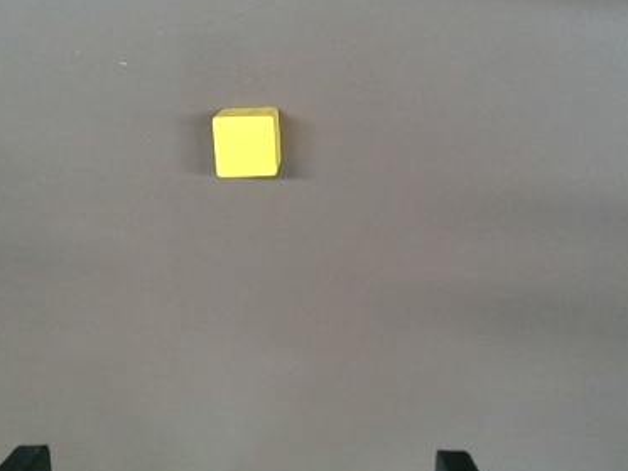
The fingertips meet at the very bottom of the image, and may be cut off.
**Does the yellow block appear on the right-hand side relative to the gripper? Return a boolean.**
false

